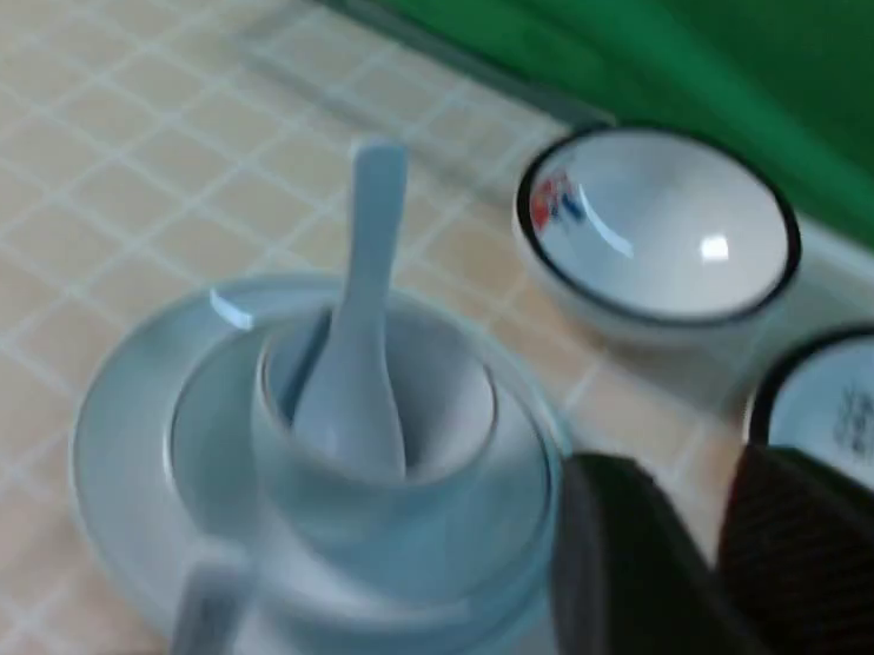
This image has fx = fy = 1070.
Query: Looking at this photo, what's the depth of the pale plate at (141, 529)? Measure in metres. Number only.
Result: 0.36
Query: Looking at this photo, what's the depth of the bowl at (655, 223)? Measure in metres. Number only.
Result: 0.47
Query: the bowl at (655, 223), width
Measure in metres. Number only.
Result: 0.12
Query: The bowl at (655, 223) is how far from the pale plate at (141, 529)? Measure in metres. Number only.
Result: 0.26
